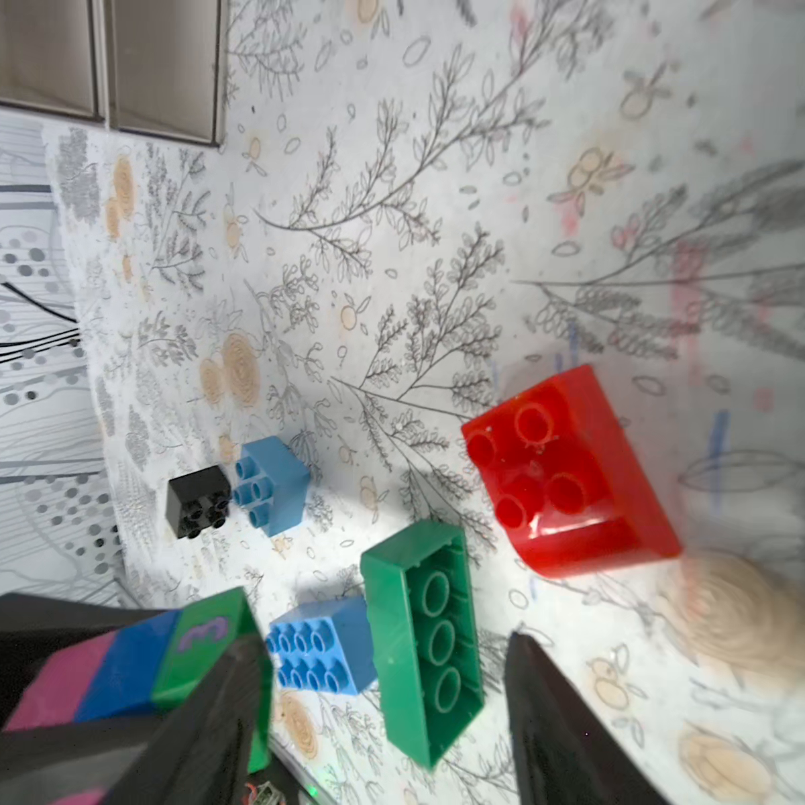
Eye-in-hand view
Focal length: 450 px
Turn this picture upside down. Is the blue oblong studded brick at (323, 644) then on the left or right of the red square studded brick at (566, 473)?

Right.

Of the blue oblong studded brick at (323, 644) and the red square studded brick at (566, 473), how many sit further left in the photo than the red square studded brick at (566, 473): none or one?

One.

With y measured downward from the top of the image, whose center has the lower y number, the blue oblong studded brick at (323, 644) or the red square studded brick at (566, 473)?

The red square studded brick.

